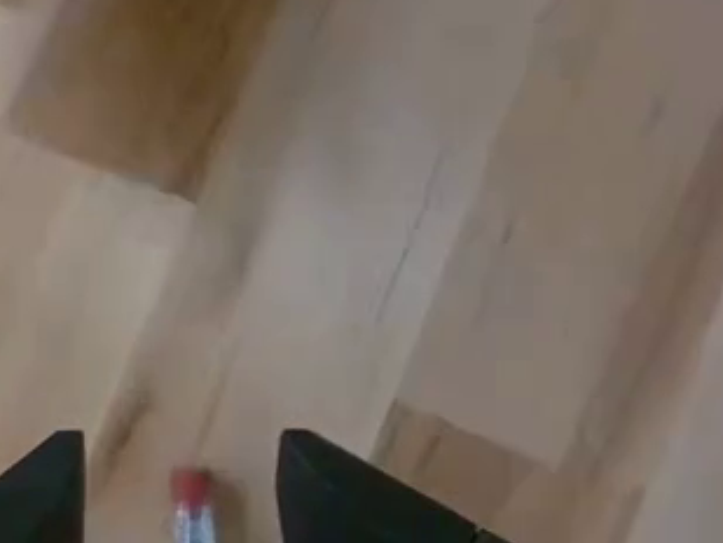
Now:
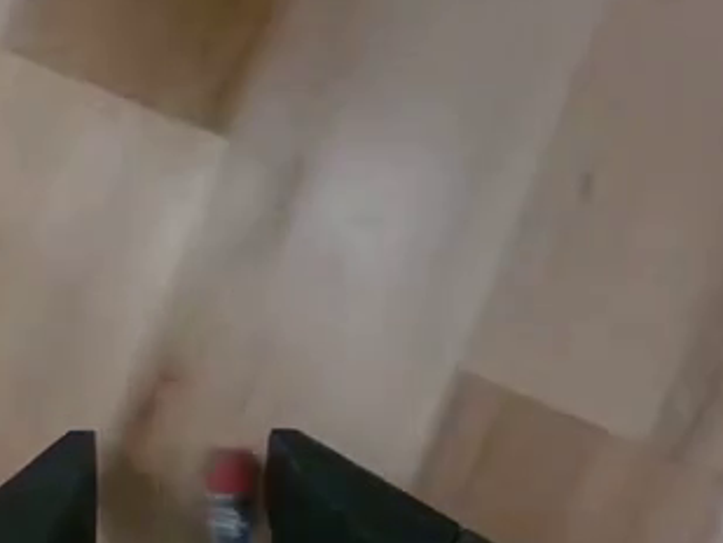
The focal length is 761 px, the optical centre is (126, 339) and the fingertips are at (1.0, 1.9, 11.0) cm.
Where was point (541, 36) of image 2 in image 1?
[464, 113]
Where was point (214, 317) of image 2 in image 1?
[181, 354]
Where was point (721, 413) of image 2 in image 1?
[632, 436]
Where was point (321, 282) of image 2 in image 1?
[274, 324]
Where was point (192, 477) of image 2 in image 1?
[164, 494]
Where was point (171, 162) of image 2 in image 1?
[147, 224]
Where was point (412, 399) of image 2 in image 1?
[356, 424]
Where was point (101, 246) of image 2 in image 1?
[89, 293]
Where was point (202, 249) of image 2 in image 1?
[172, 296]
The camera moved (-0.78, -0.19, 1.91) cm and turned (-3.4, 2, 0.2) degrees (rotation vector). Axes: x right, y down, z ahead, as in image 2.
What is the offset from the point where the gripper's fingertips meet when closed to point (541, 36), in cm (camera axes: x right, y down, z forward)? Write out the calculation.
In image 1: (464, 113)
Lens distortion: small
Without the rotation = (464, 113) rotated by (3.4, -2, -0.2) degrees = (438, 66)
Disparity in x = 438 - 541 = -103 px
Pixels from centre = 438 - 126 = 312 px
Depth = (focal length × move right - pixels from centre × move ahead) / disparity = (761 × (-0.78) - 312 × 1.91) / (-103) = (-593.58 - 595.92) / (-103) = -1189.5 / (-103) = 11.5 cm
Right of the camera = (x - centre x) × depth / focal length = (541 - 126) × 11.5 / 761 = 6.3 cm
Down from the camera = (y - centre y) × depth / focal length = (36 - 339) × 11.5 / 761 = -4.6 cm
From the fingertips = (right, down, depth) - fingertips = (6.3, -4.6, 11.5) - (1.0, 1.9, 11.0) = (5.3, -6.5, 0.5) cm
Would closing now pinch that exact spot? no
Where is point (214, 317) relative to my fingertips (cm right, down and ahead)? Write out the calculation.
In image 1: (181, 354)
Lens distortion: small
Without the rotation = (181, 354) rotated by (3.4, -2, -0.2) degrees = (154, 309)
Disparity in x = 154 - 214 = -60 px
Pixels from centre = 154 - 126 = 28 px
Depth = (focal length × move right - pixels from centre × move ahead) / disparity = (761 × (-0.78) - 28 × 1.91) / (-60) = (-593.58 - 53.48) / (-60) = -647.06 / (-60) = 10.8 cm
Right of the camera = (x - centre x) × depth / focal length = (214 - 126) × 10.8 / 761 = 1.2 cm
Down from the camera = (y - centre y) × depth / focal length = (317 - 339) × 10.8 / 761 = -0.3 cm
From the fingertips = (right, down, depth) - fingertips = (1.2, -0.3, 10.8) - (1.0, 1.9, 11.0) = (0.2, -2.2, -0.2) cm
Would closing now pinch that exact spot? no
